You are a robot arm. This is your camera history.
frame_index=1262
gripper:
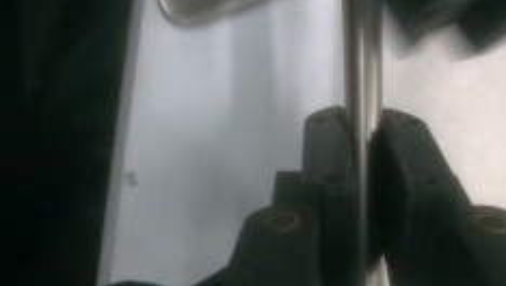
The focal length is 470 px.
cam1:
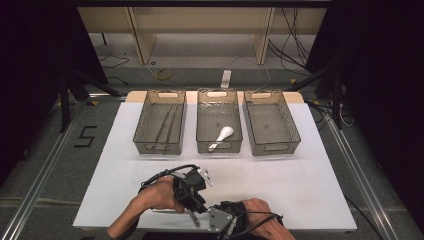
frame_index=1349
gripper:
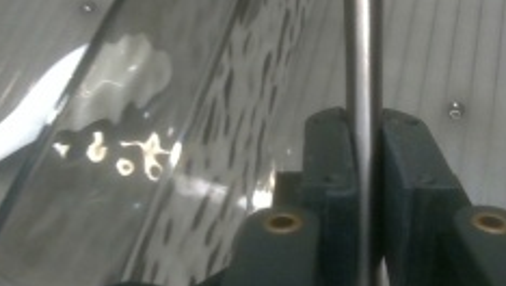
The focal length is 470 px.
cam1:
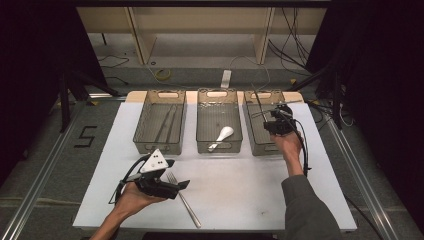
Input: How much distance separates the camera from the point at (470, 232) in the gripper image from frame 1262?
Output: Approximately 62 millimeters
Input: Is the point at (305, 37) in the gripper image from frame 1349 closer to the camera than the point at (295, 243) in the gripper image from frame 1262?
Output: No
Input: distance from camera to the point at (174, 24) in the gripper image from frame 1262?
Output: Approximately 116 millimeters
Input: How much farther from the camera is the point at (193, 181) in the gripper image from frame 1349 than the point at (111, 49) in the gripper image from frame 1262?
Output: 26 millimeters
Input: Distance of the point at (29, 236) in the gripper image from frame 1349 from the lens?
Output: Approximately 141 millimeters
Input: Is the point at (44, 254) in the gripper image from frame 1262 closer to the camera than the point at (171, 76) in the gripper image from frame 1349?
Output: Yes
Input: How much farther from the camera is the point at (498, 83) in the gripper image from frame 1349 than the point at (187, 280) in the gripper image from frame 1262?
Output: 85 millimeters
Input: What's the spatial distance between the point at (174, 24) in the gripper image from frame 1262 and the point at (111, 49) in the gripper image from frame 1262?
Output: Approximately 15 millimeters
